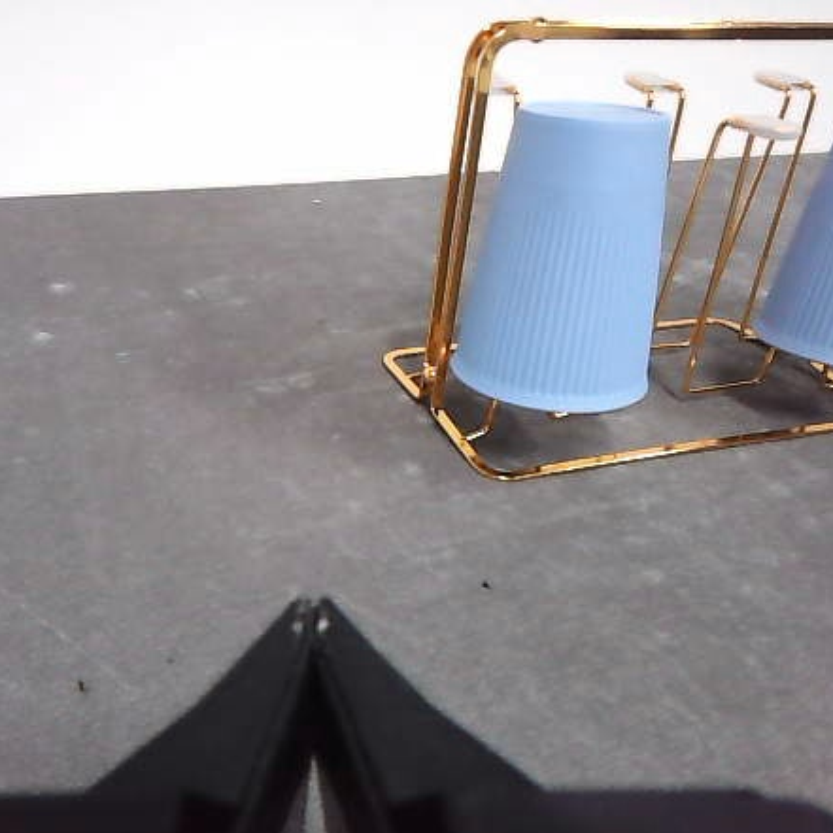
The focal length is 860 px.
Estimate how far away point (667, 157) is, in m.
0.31
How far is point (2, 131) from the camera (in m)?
0.66
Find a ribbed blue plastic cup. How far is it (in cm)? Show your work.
Pixel: (554, 331)
Edge pixels: (482, 248), (658, 265)
Span in the image = sqrt((658 - 482)**2 + (265 - 248)**2) = 177 px
Real span ~ 6.6 cm
Distance = focal length * real span / span in the image = 860 * 6.6 / 177 = 32.1 cm
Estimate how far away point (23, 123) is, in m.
0.66
